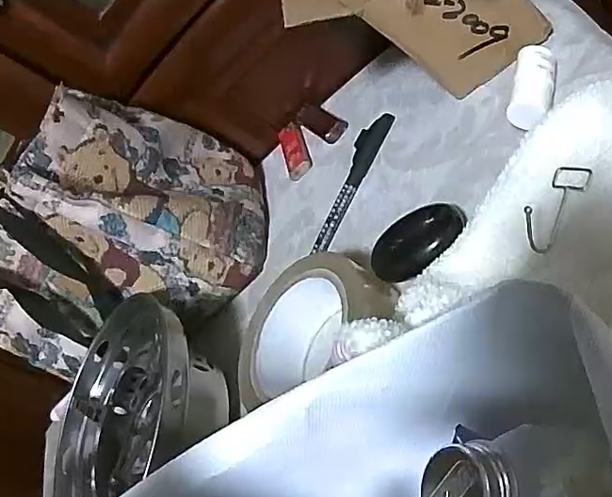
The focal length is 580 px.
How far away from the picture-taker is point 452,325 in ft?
0.58

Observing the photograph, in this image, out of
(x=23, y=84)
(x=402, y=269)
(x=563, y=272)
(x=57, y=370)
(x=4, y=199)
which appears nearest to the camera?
(x=563, y=272)

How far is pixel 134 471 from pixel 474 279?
0.31 m

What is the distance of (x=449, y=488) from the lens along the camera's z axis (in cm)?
15.9

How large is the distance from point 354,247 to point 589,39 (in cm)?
21.3

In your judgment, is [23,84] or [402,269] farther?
[23,84]

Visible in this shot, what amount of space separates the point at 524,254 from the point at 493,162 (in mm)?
94

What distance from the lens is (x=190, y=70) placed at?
0.51 metres

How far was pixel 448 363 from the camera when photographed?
0.625 feet

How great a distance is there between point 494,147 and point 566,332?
0.21m

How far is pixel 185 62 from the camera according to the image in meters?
0.50

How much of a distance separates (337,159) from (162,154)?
0.14m

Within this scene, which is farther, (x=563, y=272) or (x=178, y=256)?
(x=178, y=256)

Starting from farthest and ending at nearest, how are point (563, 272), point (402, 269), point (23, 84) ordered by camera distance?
point (23, 84)
point (402, 269)
point (563, 272)

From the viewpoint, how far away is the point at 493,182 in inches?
12.99

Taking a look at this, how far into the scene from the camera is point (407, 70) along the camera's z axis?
0.46 meters

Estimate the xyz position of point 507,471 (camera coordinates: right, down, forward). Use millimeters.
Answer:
(58, 64, 152)

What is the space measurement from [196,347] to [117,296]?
8.5 cm

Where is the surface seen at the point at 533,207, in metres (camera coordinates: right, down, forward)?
(0.112, -0.024, 0.277)

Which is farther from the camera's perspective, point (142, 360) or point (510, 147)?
point (142, 360)

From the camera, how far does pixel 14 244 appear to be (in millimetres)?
462

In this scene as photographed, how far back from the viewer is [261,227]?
0.49 metres

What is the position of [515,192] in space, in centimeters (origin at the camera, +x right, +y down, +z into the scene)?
(10.7, -3.2, 29.0)
